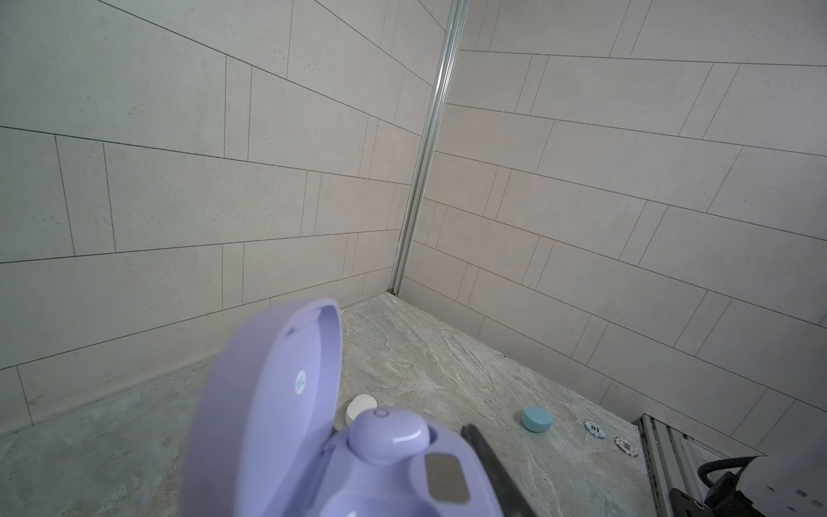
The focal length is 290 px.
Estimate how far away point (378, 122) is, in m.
0.69
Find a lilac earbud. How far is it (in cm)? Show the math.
Location: (389, 435)
Opposite edges: (348, 436), (429, 436)
Size in the image = 429 - 348 = 81 px
True size ~ 2.2 cm
Depth = focal length * true size / size in the image = 290 * 2.2 / 81 = 7.9 cm
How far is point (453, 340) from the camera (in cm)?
78.2
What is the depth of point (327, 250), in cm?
70.8
